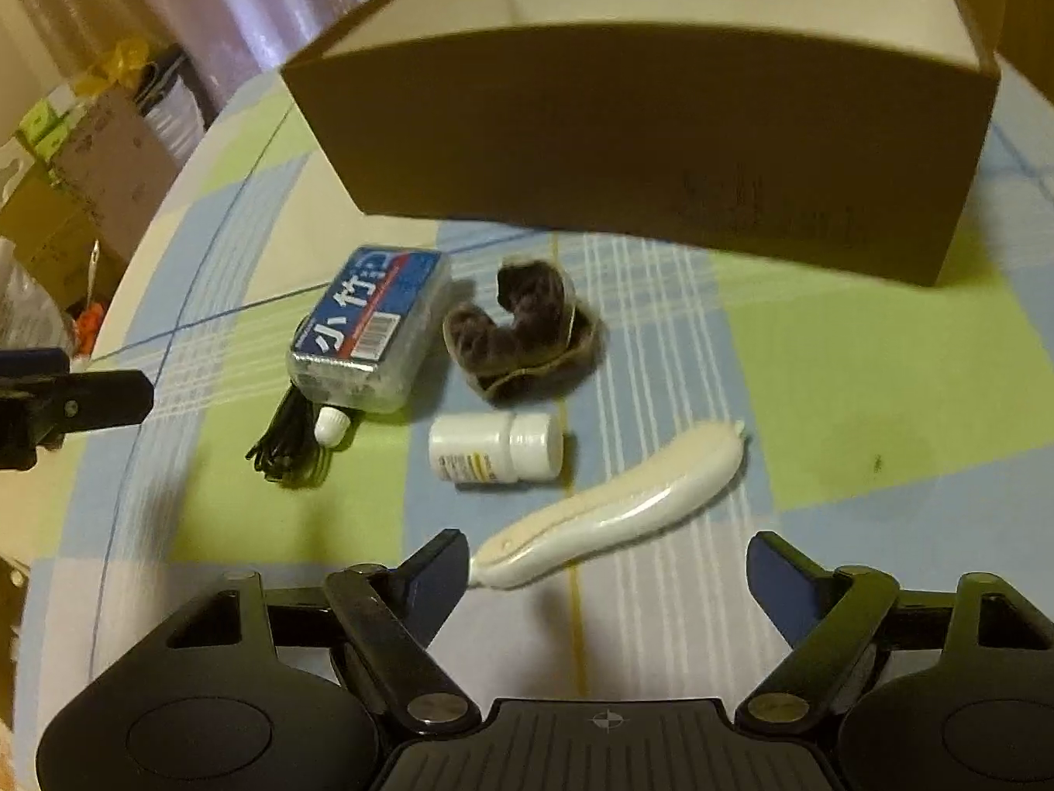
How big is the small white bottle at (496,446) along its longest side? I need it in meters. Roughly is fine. 0.05m
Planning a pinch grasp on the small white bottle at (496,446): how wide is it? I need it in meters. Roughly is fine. 0.03m
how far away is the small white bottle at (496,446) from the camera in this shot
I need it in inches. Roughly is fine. 8in
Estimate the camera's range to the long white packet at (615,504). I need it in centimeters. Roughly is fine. 19cm
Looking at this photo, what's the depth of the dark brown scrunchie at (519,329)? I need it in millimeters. 214mm
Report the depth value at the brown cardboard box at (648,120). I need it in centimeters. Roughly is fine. 21cm
